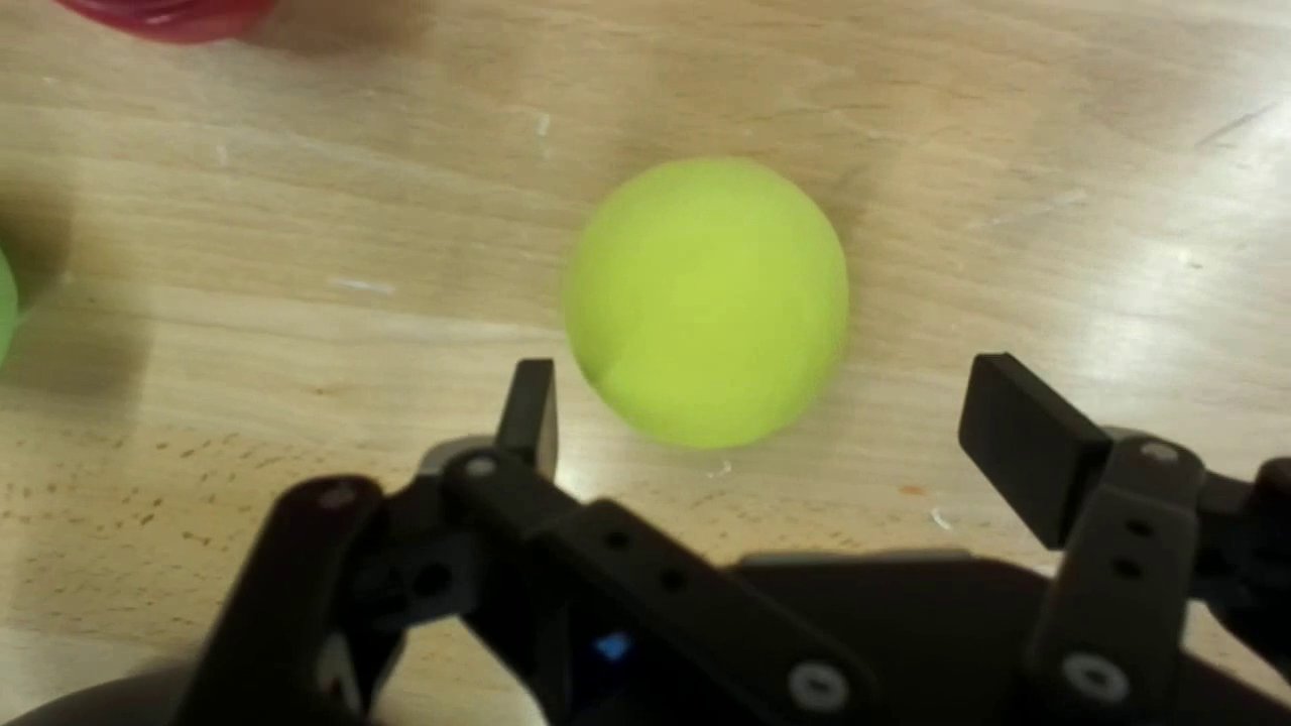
### Measure the width of the yellow ball from the image. (Unit: centimetres) Just the number.
5.6

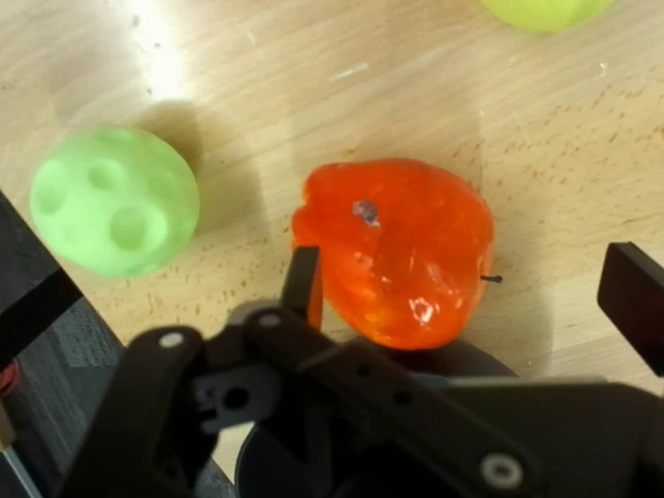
### Measure the width of the red-orange fruit from the image. (Unit: centimetres) Just the number.
7.6

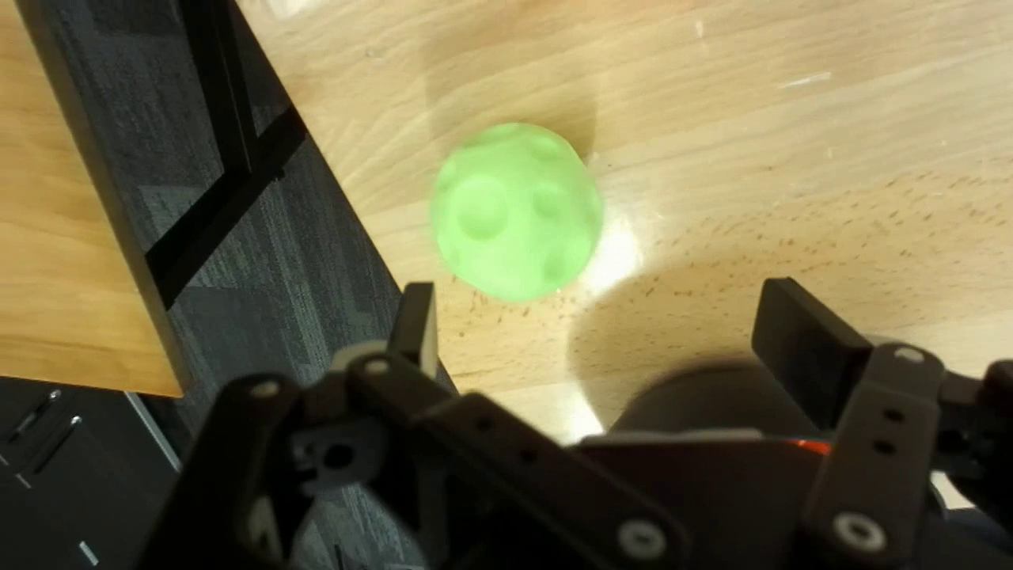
### Measure the width of the dimpled light-green ball from the image. (Unit: centimetres) Just the number.
6.1

